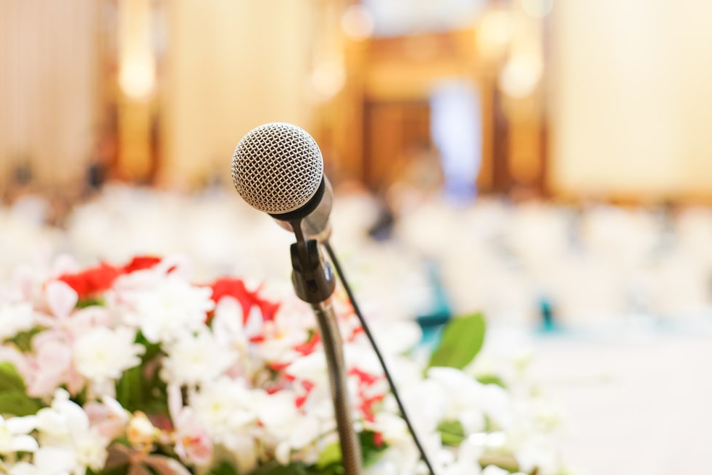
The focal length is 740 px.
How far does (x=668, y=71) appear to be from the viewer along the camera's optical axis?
9004 mm

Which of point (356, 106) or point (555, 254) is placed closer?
point (555, 254)

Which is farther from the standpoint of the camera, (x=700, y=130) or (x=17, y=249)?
(x=700, y=130)

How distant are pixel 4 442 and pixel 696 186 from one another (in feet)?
30.6

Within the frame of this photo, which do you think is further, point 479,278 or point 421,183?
point 421,183

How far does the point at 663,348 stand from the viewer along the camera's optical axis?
182cm

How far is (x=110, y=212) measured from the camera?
5963mm

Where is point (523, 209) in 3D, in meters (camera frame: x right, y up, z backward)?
(1.79, 0.30, -7.89)

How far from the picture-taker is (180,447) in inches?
23.8

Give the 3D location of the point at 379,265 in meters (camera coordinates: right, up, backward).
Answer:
(0.13, -0.15, -4.02)

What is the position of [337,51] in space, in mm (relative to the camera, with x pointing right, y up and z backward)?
(-275, 2777, -11009)

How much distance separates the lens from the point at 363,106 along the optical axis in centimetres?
1386

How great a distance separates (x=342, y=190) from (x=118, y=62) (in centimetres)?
398

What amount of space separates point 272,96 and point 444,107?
4.11 m

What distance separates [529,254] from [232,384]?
4251 millimetres

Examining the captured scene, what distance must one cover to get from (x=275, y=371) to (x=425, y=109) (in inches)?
548

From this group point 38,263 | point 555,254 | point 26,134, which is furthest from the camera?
point 26,134

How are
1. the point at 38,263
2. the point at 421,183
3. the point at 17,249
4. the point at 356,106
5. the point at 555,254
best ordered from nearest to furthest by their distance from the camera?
1. the point at 38,263
2. the point at 17,249
3. the point at 555,254
4. the point at 421,183
5. the point at 356,106

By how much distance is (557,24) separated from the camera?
978 centimetres

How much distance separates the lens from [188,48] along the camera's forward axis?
10640 millimetres

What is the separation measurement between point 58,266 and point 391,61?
12948 millimetres

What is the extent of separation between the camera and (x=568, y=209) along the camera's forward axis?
26.8 ft

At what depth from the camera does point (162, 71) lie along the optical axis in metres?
10.6
